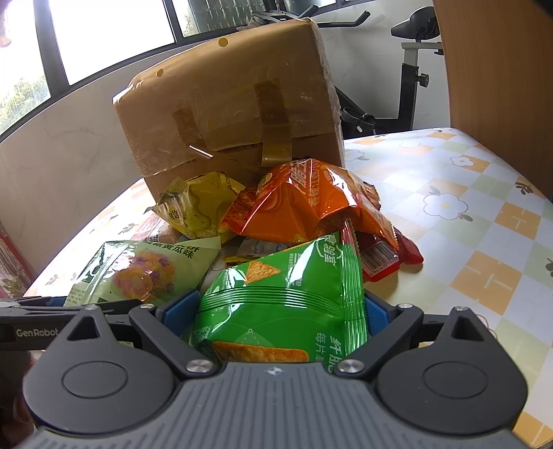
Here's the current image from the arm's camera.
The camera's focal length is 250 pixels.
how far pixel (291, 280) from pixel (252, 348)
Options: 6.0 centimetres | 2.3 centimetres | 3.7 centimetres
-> 3.7 centimetres
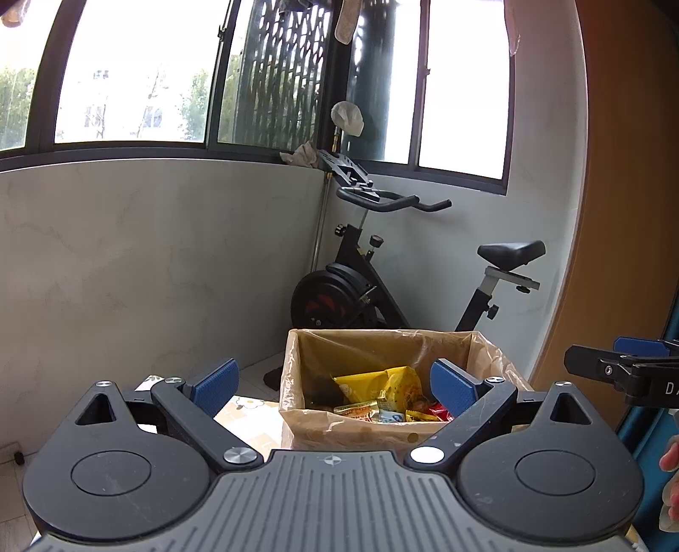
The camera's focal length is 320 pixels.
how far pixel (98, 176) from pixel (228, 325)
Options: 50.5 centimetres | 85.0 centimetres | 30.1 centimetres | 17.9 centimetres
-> 85.0 centimetres
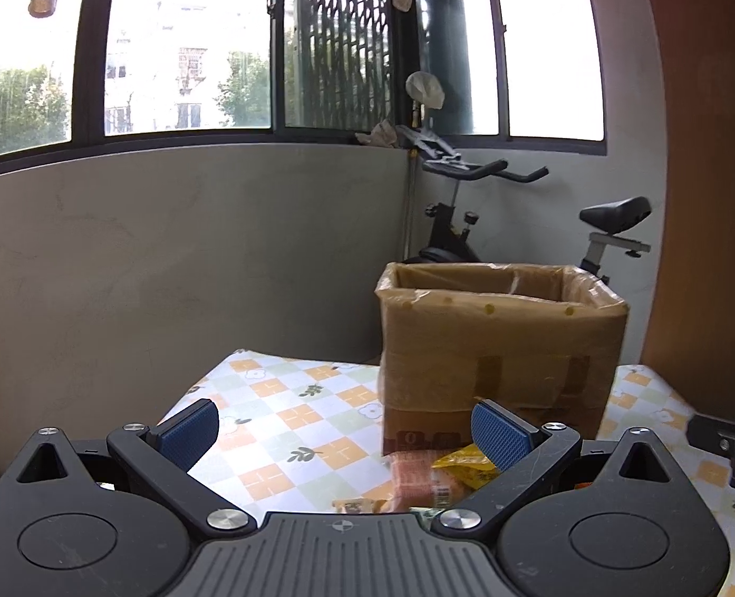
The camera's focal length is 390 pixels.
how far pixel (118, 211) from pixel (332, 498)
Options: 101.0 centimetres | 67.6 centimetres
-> 101.0 centimetres
